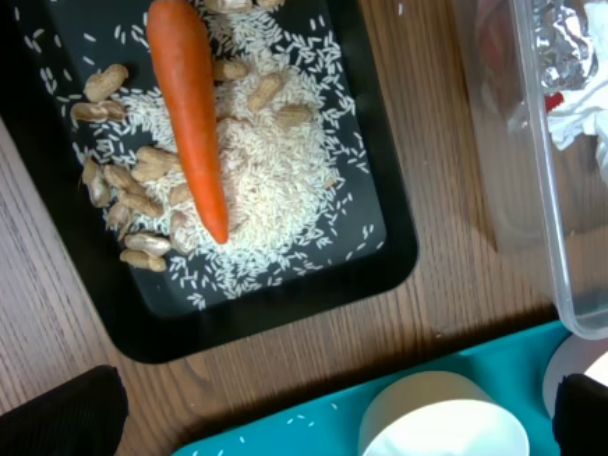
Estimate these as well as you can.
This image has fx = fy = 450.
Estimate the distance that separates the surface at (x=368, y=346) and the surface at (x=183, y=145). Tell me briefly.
roughly 18.7 centimeters
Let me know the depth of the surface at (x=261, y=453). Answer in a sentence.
The surface at (x=261, y=453) sits about 33.8 centimeters away.
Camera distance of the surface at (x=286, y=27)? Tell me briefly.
26.4 centimeters or so.
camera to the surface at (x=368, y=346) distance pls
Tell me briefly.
Roughly 32.5 centimeters.
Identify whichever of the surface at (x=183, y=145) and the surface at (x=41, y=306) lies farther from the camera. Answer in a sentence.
The surface at (x=41, y=306) lies farther out.
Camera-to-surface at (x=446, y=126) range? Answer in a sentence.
It's about 28.7 centimeters away.
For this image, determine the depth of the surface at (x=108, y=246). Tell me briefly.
Looks like 28.4 centimeters.
